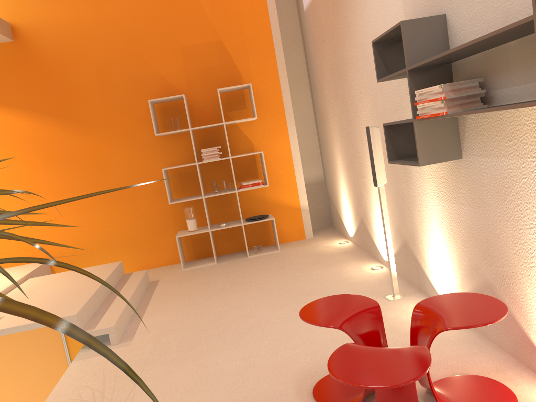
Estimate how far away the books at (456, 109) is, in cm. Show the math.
Opposite edges: (425, 114), (486, 105)
Real size ~ 30.8 cm
Size in the image = sqrt((486 - 425)**2 + (114 - 105)**2) = 62 px
Focal length ~ 460 px
Distance = focal length * real size / size in the image = 460 * 30.8 / 62 = 228.5 cm
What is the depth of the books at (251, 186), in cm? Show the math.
Opposite edges: (239, 187), (263, 183)
Real size ~ 29.2 cm
Size in the image = sqrt((263 - 239)**2 + (187 - 183)**2) = 24 px
Distance = focal length * real size / size in the image = 460 * 29.2 / 24 = 559.7 cm
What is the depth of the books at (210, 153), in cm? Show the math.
Opposite edges: (201, 156), (221, 152)
Real size ~ 23.7 cm
Size in the image = sqrt((221 - 201)**2 + (156 - 152)**2) = 20 px
Distance = focal length * real size / size in the image = 460 * 23.7 / 20 = 545.1 cm
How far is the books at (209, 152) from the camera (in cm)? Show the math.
Opposite edges: (201, 153), (219, 151)
Real size ~ 21.4 cm
Size in the image = sqrt((219 - 201)**2 + (153 - 151)**2) = 18 px
Distance = focal length * real size / size in the image = 460 * 21.4 / 18 = 546.9 cm
